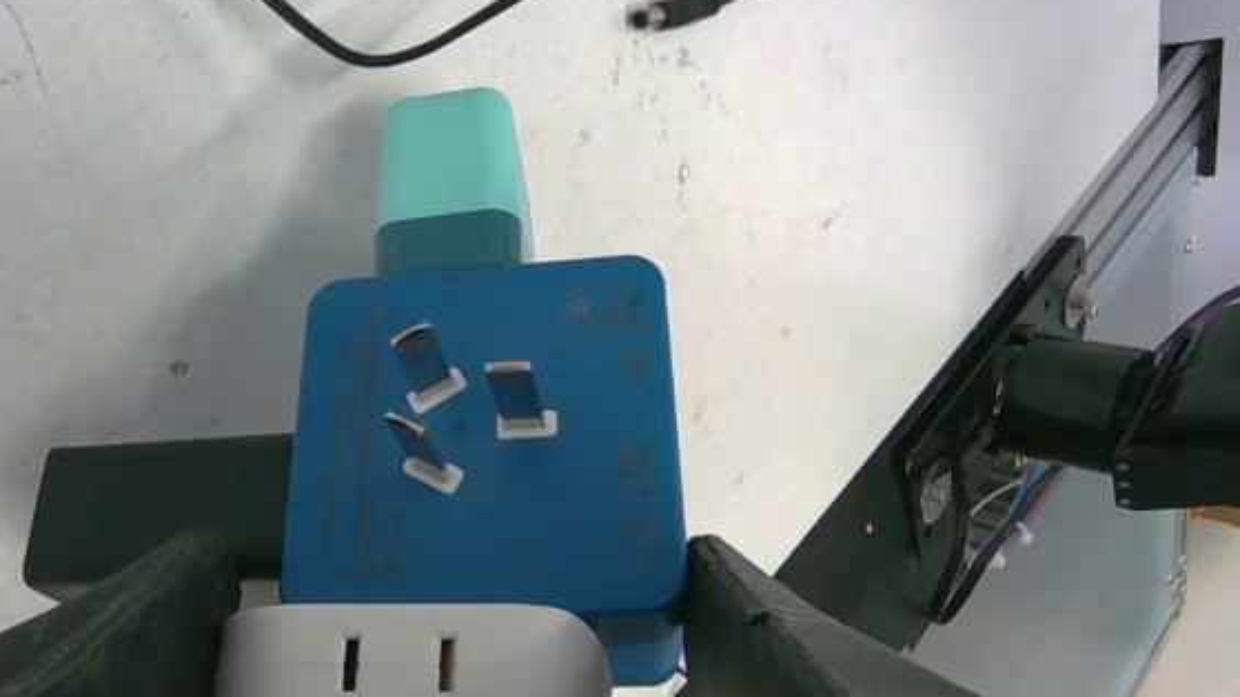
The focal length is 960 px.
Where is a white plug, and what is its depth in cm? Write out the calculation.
Location: (367, 691)
Opposite edges: (216, 693), (608, 693)
Apparent size = 608 - 216 = 392 px
Real size ≈ 5.2 cm
Depth = focal length × real size / apparent size = 960 × 5.2 / 392 = 12.7 cm
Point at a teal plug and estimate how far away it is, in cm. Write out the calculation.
Location: (451, 185)
Opposite edges: (381, 186), (522, 174)
Apparent size = √((522 - 381)² + (186 - 174)²) = 142 px
Real size ≈ 2.6 cm
Depth = focal length × real size / apparent size = 960 × 2.6 / 142 = 17.6 cm
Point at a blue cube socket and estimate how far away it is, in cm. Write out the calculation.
Location: (484, 465)
Opposite edges: (293, 448), (680, 473)
Apparent size = √((680 - 293)² + (473 - 448)²) = 388 px
Real size ≈ 5.8 cm
Depth = focal length × real size / apparent size = 960 × 5.8 / 388 = 14.4 cm
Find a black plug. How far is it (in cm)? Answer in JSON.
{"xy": [662, 14], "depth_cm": 27.7}
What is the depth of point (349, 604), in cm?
12.9
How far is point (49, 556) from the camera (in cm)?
15.7
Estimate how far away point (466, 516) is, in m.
0.140
